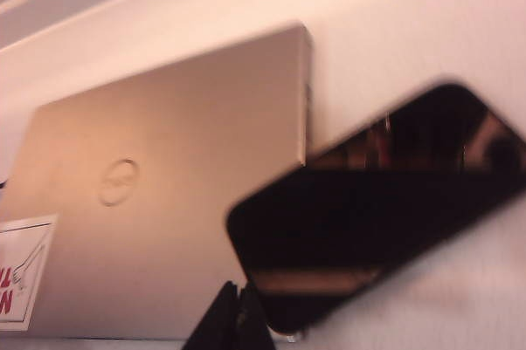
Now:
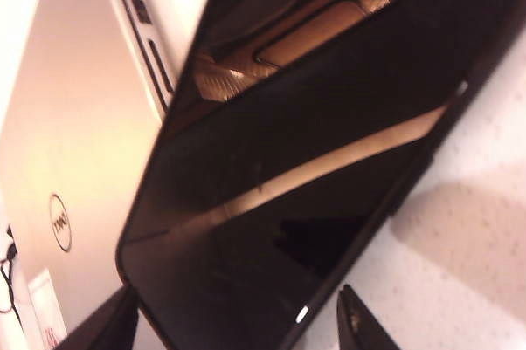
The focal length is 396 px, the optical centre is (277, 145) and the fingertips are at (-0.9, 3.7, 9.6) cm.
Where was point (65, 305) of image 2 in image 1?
[61, 250]
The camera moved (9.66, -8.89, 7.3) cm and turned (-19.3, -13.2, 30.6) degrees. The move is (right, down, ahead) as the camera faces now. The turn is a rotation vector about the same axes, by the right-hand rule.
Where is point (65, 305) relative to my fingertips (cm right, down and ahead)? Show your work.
Match in image 1: (61, 250)
Lens distortion: small
With the camera's turn undone = (61, 250) rotated by (19.3, 13.2, -30.6) degrees = (212, 177)
Parallax in x = 212 - 65 = 147 px
Pixels from centre = 212 - 277 = -65 px
Depth = (focal length × move right - pixels from centre × move ahead) / parallax = (396 × 9.66 - (-65) × 7.3) / 147 = (3825.36 - (-474.5)) / 147 = 4299.86 / 147 = 29.3 cm
Right of the camera ≈ -15.6 cm
Down from the camera ≈ 11.7 cm
From the fingertips = (right, down, depth) - fingertips = (-15.6, 11.7, 29.3) - (-0.9, 3.7, 9.6) = (-14.7, 8.0, 19.7) cm
Between the fingers? no
